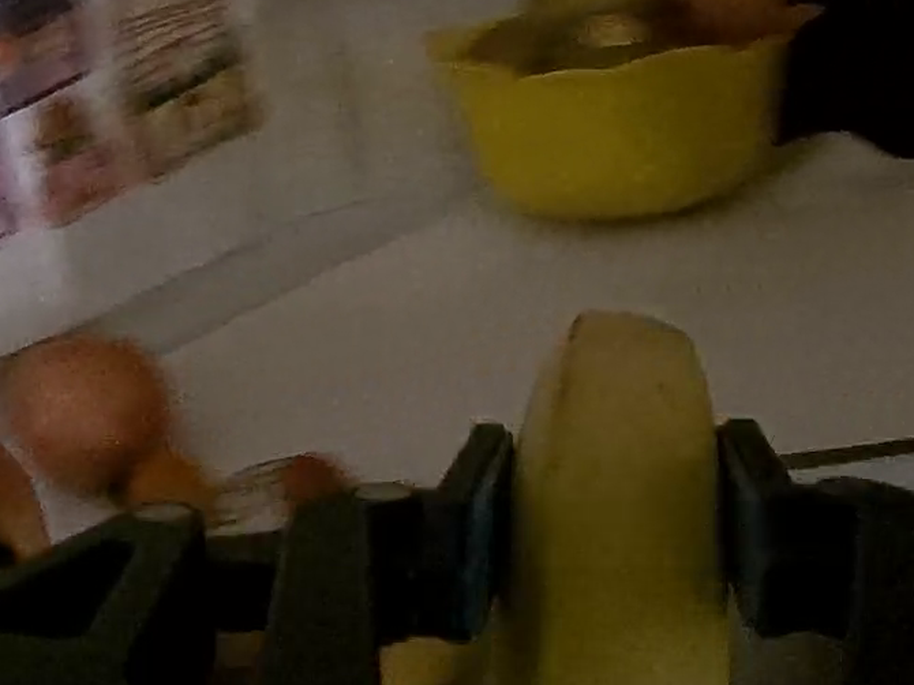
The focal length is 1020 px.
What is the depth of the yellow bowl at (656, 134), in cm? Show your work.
Physical size ≈ 16.6 cm
Edges: (467, 128), (778, 110)
Size in the image = √((778 − 467)² + (128 − 110)²) = 312 px
Distance = focal length × physical size ÷ size in the image = 1020 × 16.6 ÷ 312 = 54.3 cm
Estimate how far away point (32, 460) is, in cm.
33.1
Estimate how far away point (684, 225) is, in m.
0.538
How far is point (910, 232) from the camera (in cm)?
49.5
